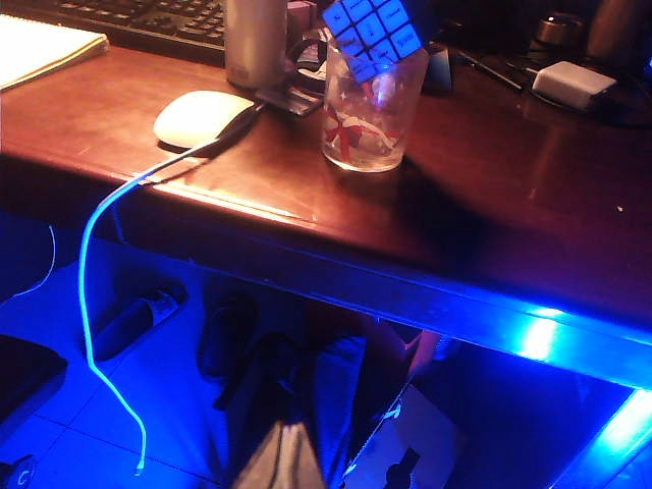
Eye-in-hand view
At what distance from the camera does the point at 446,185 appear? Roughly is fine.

I'd say 0.39 meters.

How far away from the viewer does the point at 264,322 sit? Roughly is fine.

I'd estimate 1.31 meters.

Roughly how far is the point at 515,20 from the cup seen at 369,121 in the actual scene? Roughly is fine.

It comes to 0.53 meters.

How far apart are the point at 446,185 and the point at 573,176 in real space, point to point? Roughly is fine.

That's roughly 0.13 meters.

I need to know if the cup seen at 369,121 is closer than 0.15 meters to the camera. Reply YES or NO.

NO.

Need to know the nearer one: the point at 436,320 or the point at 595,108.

Pretty sure it's the point at 436,320.

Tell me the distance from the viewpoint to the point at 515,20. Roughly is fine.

Estimated at 0.74 meters.

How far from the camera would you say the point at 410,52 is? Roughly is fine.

It's 0.33 meters away.

